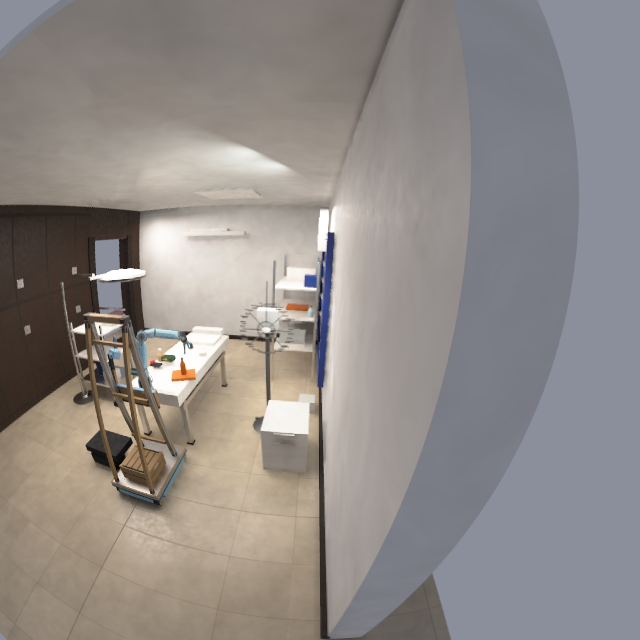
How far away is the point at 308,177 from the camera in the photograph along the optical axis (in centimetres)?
286.3

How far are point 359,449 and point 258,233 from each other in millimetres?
5347

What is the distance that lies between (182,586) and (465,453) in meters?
2.26

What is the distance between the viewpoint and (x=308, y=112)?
48.34 inches

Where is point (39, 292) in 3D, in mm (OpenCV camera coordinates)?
(-4334, -425, 2700)

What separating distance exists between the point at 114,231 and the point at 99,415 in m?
4.55

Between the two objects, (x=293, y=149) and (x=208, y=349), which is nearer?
(x=293, y=149)

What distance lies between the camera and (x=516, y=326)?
0.34m

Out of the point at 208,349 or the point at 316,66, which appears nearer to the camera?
the point at 316,66

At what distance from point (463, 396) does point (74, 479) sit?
137.15 inches

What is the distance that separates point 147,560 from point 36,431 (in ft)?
8.55

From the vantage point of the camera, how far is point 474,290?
32.3 centimetres

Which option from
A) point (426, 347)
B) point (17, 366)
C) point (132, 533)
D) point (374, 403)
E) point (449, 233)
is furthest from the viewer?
point (17, 366)

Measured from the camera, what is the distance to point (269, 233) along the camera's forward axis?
5.53 meters

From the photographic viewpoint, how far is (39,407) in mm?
2524

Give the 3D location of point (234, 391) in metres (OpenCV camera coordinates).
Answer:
(-1.313, 1.098, 4.031)

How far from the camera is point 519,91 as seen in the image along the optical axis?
0.772 ft

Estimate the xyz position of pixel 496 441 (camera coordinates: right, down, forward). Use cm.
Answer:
(31.9, 22.0, 39.8)

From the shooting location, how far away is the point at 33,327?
2.60 meters

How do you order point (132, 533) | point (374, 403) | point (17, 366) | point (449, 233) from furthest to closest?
point (17, 366) → point (132, 533) → point (374, 403) → point (449, 233)

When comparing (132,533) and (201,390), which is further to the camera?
(201,390)

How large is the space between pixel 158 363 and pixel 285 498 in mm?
2129

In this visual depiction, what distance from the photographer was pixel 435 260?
406 mm
